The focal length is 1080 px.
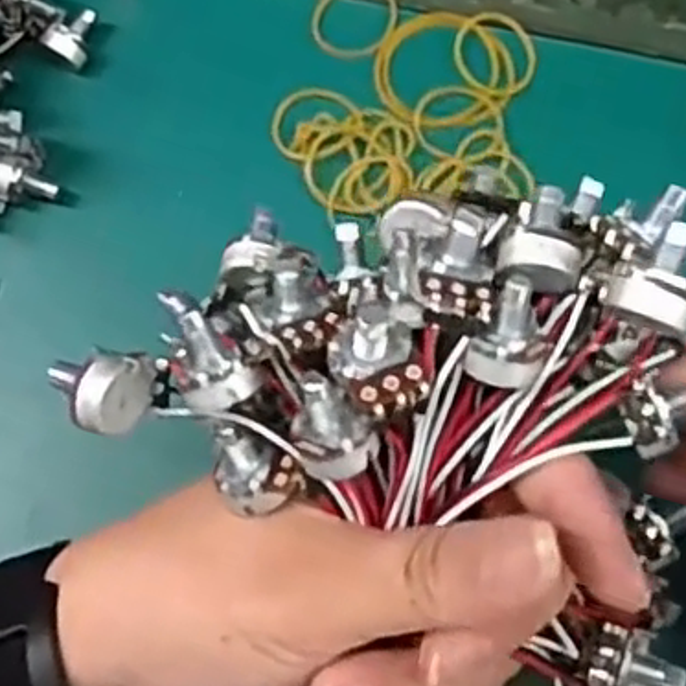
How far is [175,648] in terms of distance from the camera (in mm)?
233

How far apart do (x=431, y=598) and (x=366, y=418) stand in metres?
0.04

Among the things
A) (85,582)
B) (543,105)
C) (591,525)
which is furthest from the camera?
(543,105)

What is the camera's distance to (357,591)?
0.22 meters

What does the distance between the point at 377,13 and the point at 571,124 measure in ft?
0.26

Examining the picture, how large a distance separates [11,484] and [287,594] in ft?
0.51

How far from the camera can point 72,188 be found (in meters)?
0.37

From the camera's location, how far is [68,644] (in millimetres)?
243

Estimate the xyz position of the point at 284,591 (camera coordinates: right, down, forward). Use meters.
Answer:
(-0.012, 0.049, 0.223)

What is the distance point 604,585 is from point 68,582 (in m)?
0.12

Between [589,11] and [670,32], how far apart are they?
0.03 meters

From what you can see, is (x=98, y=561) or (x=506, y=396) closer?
(x=506, y=396)

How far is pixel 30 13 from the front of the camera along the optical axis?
36.1cm

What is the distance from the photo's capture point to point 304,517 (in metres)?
0.23

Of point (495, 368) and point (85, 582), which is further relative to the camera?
point (85, 582)

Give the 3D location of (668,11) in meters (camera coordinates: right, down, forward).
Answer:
(0.114, -0.115, 0.366)

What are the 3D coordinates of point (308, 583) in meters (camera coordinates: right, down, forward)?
(-0.007, 0.048, 0.223)

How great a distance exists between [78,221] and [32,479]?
8.6 cm

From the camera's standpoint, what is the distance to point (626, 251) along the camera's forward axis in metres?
0.21

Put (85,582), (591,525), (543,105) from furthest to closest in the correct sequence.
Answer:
(543,105) > (85,582) > (591,525)

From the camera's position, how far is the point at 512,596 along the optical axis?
0.21m

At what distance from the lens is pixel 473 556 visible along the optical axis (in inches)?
8.43
